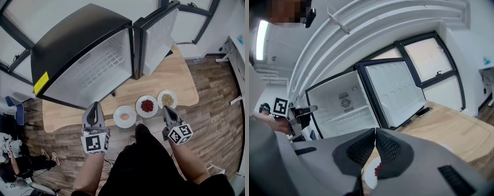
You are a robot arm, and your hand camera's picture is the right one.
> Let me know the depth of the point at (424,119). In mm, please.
352 millimeters
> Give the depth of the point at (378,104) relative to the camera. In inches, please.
13.7 inches
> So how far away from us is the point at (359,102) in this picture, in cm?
59.4 centimeters
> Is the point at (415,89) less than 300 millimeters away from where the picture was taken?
no
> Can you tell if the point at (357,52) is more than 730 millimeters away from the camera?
yes
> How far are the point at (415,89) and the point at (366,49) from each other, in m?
0.987 meters
